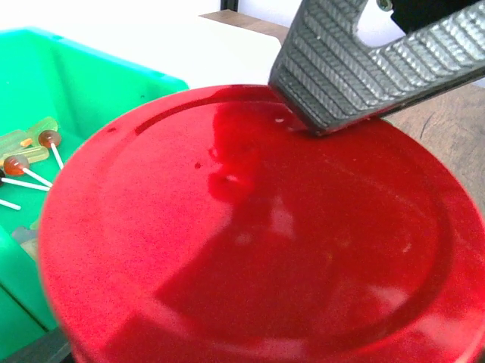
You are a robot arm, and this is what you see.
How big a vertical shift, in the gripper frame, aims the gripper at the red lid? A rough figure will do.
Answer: Up by 5 centimetres
